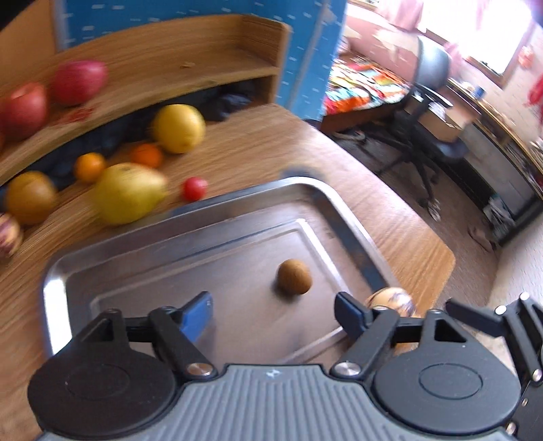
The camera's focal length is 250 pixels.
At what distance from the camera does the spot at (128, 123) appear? 24.8cm
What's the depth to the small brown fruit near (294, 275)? 19.5cm
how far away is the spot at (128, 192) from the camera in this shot 18.0cm
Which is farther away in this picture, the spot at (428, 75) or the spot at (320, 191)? the spot at (428, 75)
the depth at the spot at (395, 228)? 26.5cm
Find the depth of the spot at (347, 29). 178.0cm
